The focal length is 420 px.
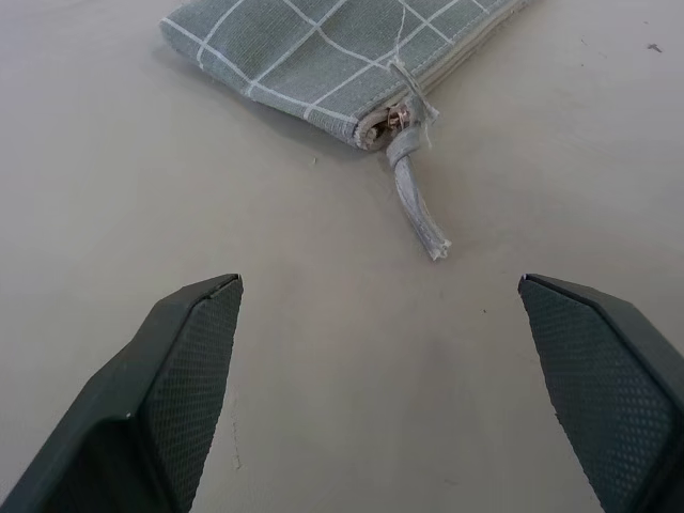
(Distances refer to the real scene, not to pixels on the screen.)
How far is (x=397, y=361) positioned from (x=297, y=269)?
42 millimetres

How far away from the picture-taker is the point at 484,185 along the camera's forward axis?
14.7 centimetres

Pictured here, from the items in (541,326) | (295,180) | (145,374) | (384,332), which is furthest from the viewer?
(295,180)

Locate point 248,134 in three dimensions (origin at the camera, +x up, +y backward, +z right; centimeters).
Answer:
(5.1, -17.0, -3.8)

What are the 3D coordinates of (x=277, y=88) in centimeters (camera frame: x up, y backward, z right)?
(6.9, -16.8, -2.6)

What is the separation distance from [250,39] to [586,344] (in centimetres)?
18.0

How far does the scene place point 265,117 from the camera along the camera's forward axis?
17.5 cm

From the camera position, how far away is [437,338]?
0.385ft

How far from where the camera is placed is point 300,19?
0.643ft

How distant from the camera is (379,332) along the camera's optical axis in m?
0.120

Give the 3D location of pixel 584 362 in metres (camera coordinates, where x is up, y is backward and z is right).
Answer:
(-0.018, -0.074, 0.042)

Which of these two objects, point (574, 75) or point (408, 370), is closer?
point (408, 370)

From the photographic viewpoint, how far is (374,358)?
0.374 feet

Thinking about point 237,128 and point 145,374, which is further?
point 237,128

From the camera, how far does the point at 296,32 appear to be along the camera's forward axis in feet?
0.625

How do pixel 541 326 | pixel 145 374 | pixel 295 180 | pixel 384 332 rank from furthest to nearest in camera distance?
pixel 295 180 > pixel 384 332 > pixel 541 326 > pixel 145 374

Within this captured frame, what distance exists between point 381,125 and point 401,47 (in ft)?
0.179

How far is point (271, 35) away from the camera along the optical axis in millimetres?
188

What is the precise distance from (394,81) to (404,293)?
9.1 cm

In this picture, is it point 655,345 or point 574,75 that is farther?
point 574,75

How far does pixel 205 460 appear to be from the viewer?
0.082 meters

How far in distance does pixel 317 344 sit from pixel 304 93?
103 mm

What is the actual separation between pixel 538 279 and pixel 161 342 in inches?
3.18
